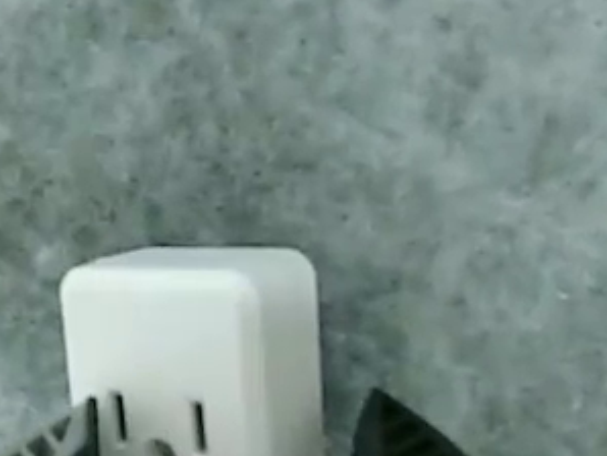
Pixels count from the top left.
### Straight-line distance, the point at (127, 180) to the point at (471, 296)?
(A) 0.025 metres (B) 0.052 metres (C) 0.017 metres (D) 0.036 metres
B

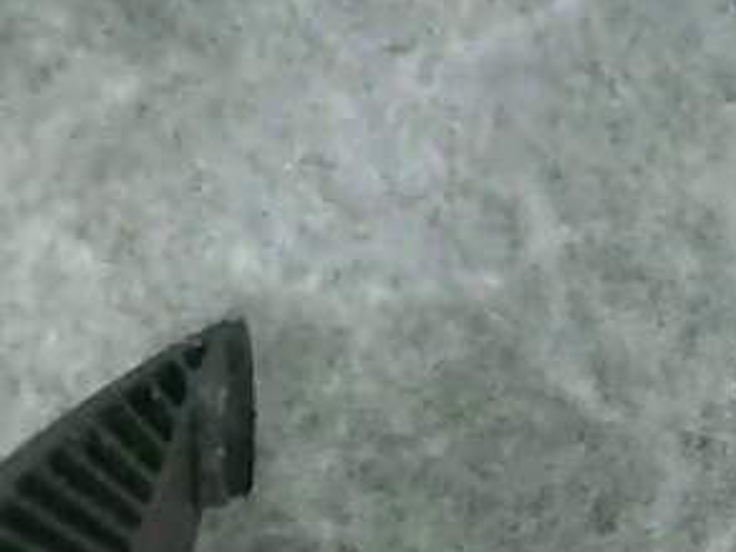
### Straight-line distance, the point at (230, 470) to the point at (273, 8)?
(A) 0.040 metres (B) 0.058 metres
B

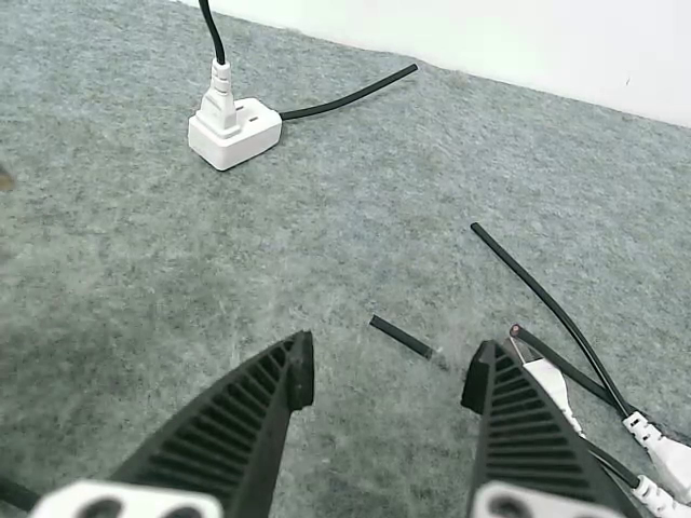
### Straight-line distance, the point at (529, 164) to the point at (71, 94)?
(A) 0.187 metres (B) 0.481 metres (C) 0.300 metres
C

